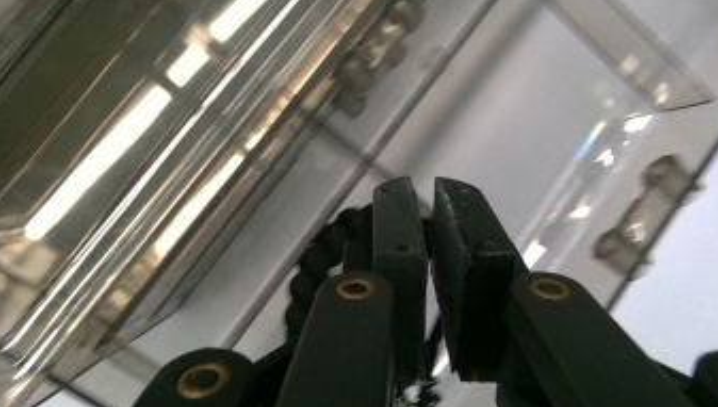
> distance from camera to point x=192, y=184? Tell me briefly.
18.3 cm, roughly.
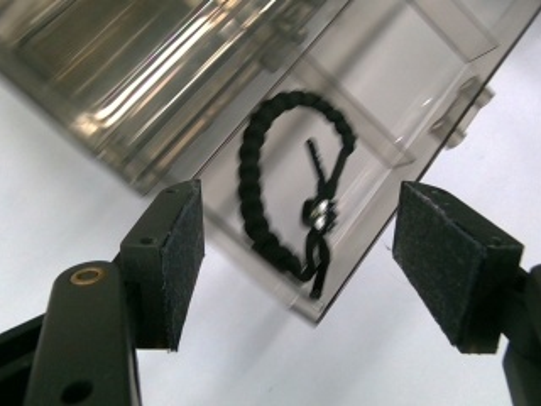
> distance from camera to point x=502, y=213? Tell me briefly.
25.4 cm, roughly.
